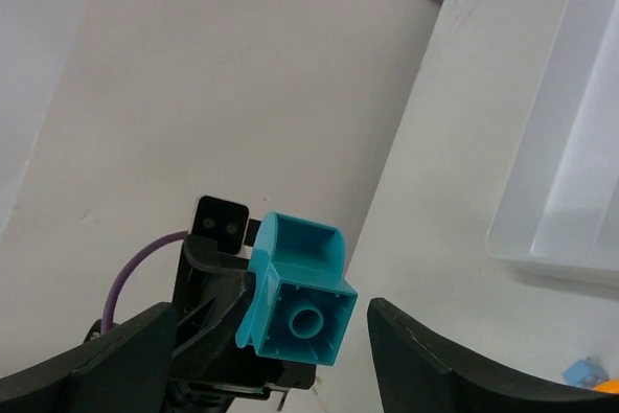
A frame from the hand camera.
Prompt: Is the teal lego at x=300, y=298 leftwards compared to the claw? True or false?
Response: False.

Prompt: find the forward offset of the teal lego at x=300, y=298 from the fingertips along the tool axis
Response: 0.8 cm.

